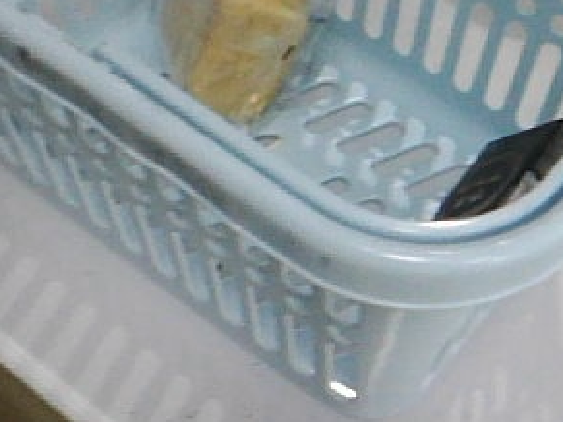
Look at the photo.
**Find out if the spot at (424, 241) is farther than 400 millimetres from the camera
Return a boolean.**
False

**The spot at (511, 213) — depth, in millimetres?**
Approx. 245 millimetres

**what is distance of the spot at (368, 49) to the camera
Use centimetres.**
Approx. 50.9 centimetres

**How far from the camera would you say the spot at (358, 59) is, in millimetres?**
Approx. 515 millimetres

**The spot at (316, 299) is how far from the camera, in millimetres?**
Approx. 321 millimetres

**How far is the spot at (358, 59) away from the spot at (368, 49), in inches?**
Approx. 0.4 inches

